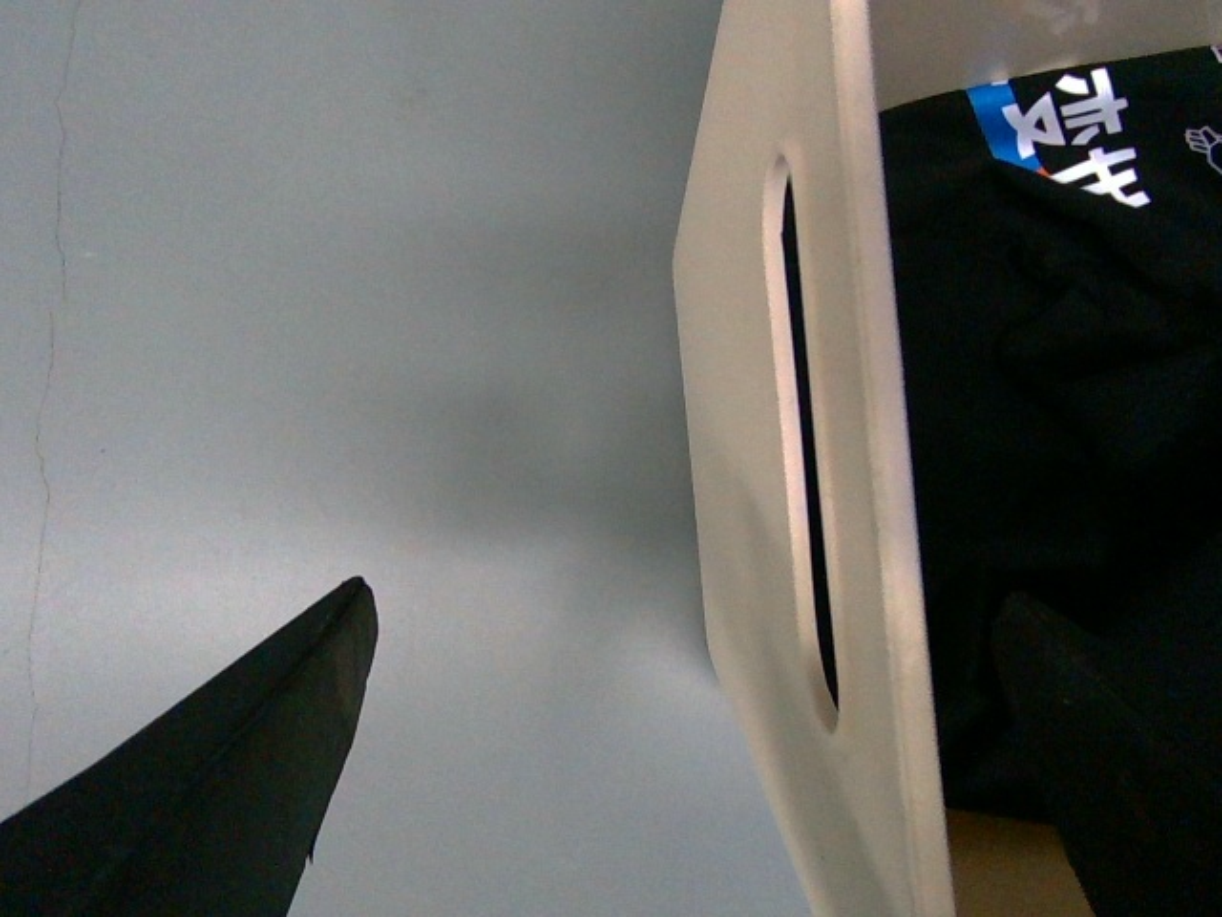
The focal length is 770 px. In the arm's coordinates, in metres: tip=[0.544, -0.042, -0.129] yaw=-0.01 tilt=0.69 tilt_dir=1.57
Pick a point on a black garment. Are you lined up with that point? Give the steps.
Black garment: at (1062, 306)
Spot straight below the gripper: (636, 603)
Gap right in the image ~ 0.132 m
Gap up in the image ~ 0.094 m
Image right, in the arm's axes = (cos(yaw), sin(yaw)) = (cos(-0.01), sin(-0.01)) = (1.000, -0.010)
Image up, in the arm's axes = (-sin(yaw), cos(yaw)) = (0.010, 1.000)
Move = gap right * image right + gap up * image up = 0.132 * (1.000, -0.010) + 0.094 * (0.010, 1.000) = (0.133, 0.093) m
New position = tip + move = (0.544, -0.042) + (0.133, 0.093) = (0.677, 0.051) m
Distance to move = sqrt(0.133**2 + 0.093**2) = 0.162 m
Lined up (within 0.02 m)? 0.162 >= 0.02, so no
